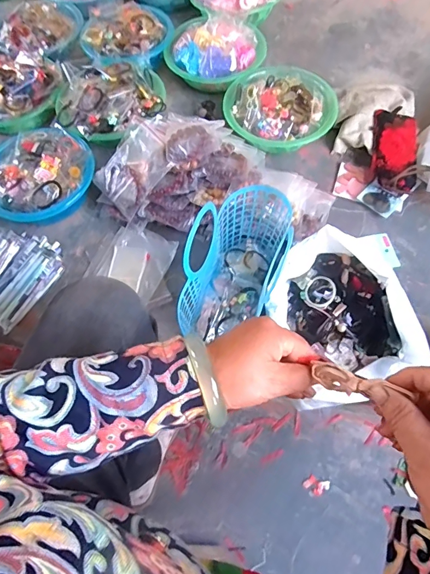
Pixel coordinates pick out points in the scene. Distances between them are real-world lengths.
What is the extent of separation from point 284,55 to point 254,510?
1.060 metres

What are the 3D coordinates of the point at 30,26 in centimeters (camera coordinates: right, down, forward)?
(-46.5, -65.8, 103.1)

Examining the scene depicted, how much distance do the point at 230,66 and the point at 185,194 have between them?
0.360 meters

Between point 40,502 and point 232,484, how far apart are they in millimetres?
625

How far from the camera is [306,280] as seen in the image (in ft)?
2.248

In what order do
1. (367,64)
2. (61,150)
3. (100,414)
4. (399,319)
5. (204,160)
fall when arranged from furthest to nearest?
(367,64)
(61,150)
(204,160)
(399,319)
(100,414)

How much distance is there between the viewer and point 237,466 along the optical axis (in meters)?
0.808

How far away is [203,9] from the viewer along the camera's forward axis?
3.354 feet

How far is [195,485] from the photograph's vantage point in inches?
31.24

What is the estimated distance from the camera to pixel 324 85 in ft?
3.005

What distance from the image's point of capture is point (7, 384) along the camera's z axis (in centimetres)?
30.0

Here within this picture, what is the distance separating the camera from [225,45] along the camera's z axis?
940 millimetres

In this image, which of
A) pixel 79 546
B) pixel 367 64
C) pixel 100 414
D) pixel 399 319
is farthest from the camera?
pixel 367 64

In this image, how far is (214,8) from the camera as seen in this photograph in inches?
39.80

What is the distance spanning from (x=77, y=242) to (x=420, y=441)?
0.735 m

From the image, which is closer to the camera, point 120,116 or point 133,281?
point 133,281

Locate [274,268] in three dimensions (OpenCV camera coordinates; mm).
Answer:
(95, -30, 653)

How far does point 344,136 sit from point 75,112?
58.2cm

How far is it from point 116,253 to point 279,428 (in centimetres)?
48.2

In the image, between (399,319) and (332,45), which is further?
(332,45)

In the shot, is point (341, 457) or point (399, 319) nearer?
point (399, 319)

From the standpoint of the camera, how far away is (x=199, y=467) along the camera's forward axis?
2.649ft

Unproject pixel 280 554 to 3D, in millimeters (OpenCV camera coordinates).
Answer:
(120, 486, 741)
